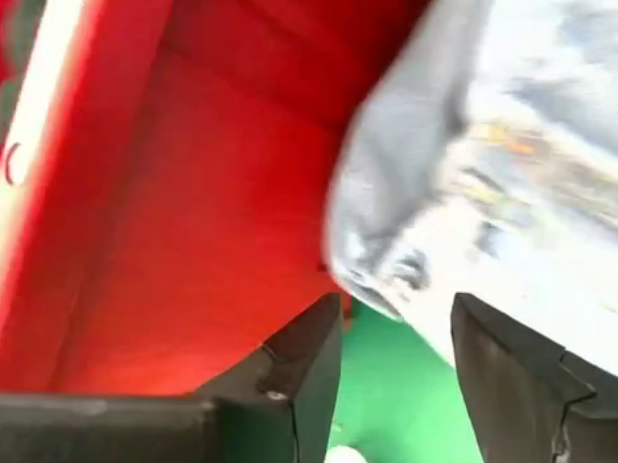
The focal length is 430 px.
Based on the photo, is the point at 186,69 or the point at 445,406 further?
the point at 445,406

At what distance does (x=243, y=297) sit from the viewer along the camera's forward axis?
0.576 ft

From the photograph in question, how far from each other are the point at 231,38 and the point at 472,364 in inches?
4.08

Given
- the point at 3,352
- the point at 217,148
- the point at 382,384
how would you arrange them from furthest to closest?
the point at 382,384, the point at 217,148, the point at 3,352

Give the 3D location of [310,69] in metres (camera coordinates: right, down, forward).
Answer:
(0.001, -0.057, 0.150)

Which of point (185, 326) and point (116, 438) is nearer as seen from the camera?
point (116, 438)

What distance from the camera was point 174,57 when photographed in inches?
4.29

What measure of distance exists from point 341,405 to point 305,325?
0.214 meters

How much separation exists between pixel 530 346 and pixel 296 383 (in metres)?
0.041

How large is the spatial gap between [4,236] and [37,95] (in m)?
0.029

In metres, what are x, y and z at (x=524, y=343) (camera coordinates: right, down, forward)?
(0.038, 0.020, 0.072)

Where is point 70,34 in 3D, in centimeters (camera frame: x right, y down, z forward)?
(-4.6, -3.8, 8.6)

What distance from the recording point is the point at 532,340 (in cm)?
7.3

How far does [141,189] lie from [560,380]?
4.15 inches

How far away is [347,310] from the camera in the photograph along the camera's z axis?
0.879 feet

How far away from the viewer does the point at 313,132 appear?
0.166 m

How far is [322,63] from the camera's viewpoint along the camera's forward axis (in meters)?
0.153

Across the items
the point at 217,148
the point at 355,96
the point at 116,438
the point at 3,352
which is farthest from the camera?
the point at 355,96

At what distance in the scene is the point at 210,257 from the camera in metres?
0.150

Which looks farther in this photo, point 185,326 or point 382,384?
point 382,384

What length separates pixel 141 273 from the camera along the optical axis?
12.9cm

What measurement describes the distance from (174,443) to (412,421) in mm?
237

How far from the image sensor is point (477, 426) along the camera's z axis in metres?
0.083
